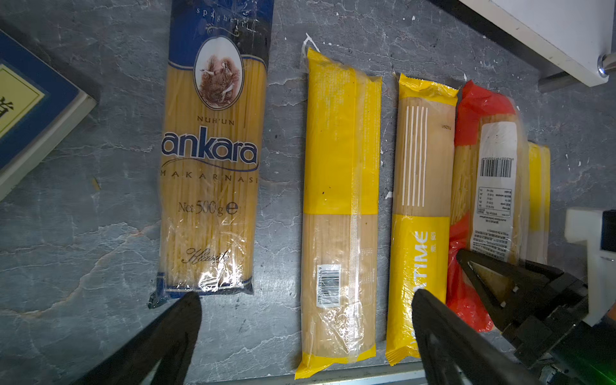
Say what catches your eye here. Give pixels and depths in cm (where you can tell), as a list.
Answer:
- blue ankara bag (210,159): 17.2 cm
- blue book (29,113)

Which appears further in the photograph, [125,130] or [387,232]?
[387,232]

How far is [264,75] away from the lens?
0.640ft

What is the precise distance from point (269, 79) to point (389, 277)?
0.818 feet

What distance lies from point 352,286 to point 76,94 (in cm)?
26.8

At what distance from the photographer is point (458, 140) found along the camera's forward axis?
27.9cm

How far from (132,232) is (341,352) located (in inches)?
8.48

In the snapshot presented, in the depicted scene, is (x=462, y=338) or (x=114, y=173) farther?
(x=114, y=173)

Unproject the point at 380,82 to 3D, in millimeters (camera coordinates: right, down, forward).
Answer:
(79, -102, 234)

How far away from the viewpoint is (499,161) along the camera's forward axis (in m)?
0.249

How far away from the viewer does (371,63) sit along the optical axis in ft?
0.844

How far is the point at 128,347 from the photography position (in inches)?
2.50

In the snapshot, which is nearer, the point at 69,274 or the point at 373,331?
the point at 69,274

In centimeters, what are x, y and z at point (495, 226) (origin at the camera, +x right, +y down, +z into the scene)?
(21.5, 4.6, 24.7)

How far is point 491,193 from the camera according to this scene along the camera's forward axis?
0.824ft

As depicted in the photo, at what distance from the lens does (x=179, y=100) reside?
0.168m

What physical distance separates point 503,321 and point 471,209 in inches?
4.38

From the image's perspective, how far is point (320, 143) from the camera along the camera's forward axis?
0.212 m
